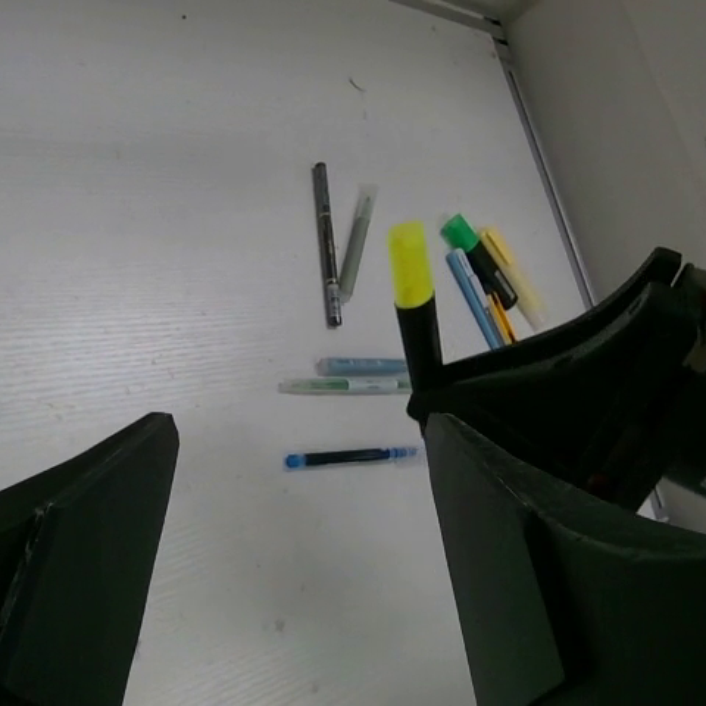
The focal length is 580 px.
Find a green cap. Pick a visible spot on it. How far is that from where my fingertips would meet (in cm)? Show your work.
Where the fingertips would meet: pixel (299, 424), depth ~ 14.9 cm
Green cap: pixel (459, 234), depth ~ 54.4 cm
Ahead = object depth - fingertip depth = 54.4 - 14.9 = 39.5 cm
Right of the fingertips ~ 13.6 cm
Down from the fingertips ~ -13.6 cm
Distance = sqrt(ahead**2 + right**2 + down**2) = sqrt(39.5**2 + 13.6**2 + (-13.6)**2) = 43.9 cm
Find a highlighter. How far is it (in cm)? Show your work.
Position in the image: (414, 293)
Edges: (405, 224), (425, 389)
Apparent span = sqrt((425 - 405)**2 + (389 - 224)**2) = 166 px
Real span ~ 7.7 cm
Depth = focal length * real span / apparent span = 580 * 7.7 / 166 = 26.9 cm
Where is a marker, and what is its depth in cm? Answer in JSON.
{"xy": [322, 199], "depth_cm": 46.6}
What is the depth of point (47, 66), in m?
0.373
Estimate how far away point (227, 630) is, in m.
0.340
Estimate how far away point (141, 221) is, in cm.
38.0
